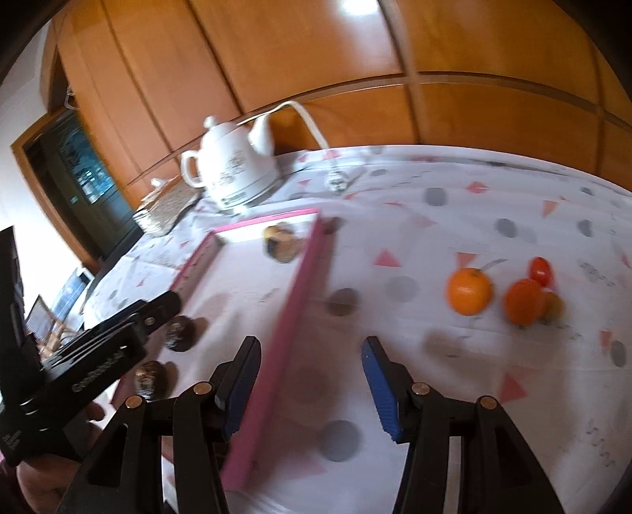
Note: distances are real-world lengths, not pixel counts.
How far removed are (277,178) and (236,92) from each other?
24.9 cm

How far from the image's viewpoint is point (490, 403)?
60 mm

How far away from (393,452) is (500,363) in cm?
10.1

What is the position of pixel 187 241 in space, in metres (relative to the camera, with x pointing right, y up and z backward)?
(-0.247, 0.068, -0.442)

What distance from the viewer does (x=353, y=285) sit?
22.5 cm

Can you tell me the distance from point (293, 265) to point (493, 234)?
0.765ft

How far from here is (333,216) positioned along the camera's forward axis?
30.6 cm

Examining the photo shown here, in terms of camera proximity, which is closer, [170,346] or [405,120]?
[170,346]

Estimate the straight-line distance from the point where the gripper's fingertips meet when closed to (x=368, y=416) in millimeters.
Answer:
71

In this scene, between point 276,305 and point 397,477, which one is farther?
point 276,305

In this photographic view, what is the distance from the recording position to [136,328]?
3.81 inches

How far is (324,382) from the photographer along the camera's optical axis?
16.9 centimetres

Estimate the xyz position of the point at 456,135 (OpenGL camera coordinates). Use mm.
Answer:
(249, 240, -309)

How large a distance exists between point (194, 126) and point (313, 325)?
26.14 inches

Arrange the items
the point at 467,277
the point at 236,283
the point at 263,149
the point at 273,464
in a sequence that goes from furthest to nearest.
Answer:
the point at 263,149 → the point at 236,283 → the point at 467,277 → the point at 273,464

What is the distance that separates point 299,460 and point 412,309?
0.147 metres

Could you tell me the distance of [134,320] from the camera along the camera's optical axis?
11.1 cm

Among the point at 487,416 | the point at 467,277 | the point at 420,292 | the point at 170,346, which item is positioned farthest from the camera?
the point at 170,346

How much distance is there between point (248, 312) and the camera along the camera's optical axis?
0.797ft

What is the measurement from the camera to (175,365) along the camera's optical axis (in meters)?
0.221

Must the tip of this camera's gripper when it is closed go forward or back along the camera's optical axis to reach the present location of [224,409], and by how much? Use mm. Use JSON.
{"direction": "back", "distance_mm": 59}

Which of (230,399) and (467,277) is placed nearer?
(230,399)

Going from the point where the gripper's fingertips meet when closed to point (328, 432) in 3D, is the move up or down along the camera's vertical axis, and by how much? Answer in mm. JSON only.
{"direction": "down", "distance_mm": 71}

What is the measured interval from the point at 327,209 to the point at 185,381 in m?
0.266

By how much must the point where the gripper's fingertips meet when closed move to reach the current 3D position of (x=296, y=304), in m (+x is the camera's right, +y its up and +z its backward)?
(-0.014, 0.012, -0.084)

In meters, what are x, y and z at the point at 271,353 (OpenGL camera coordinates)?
(-0.029, -0.056, -0.169)

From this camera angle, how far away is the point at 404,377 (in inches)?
3.30
